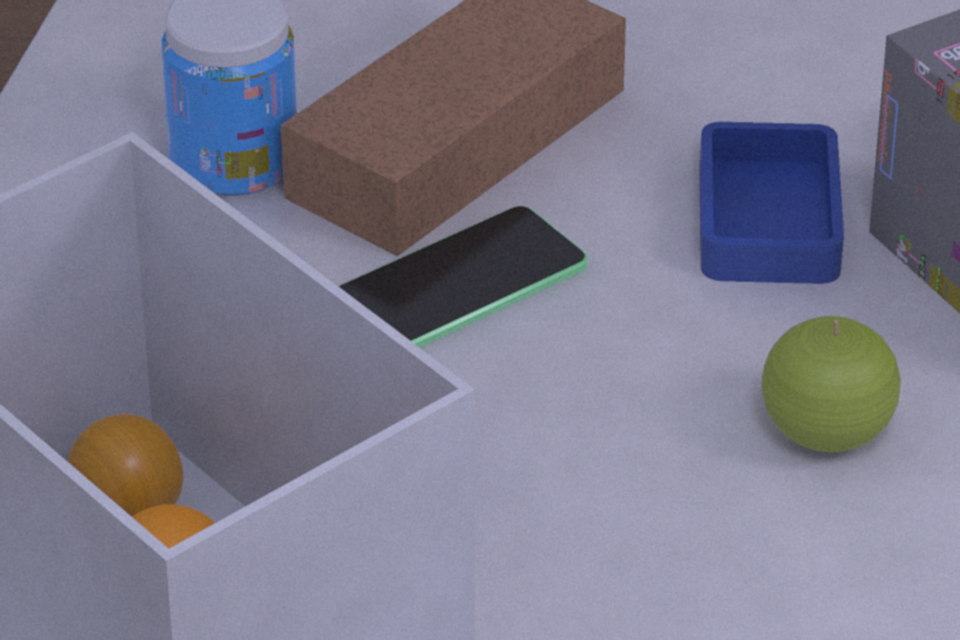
the jar @ (228, 91) distance from lens (centimetres):
227
the point at (403, 210) camera distance (centimetres):
227
the point at (417, 129) distance to camera (centimetres):
229
lens-to-phone @ (468, 275) distance (centimetres):
226
